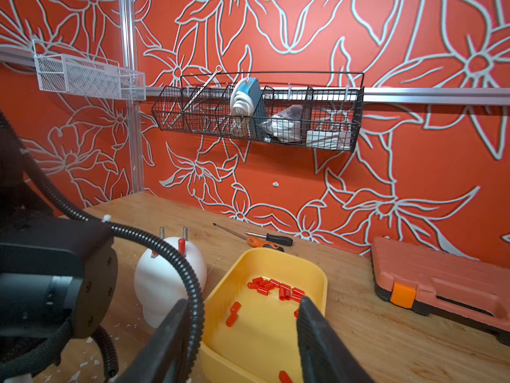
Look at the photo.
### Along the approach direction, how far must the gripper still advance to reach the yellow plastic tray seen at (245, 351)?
about 12.2 cm

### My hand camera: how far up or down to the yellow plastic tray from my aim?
down by 26.2 cm

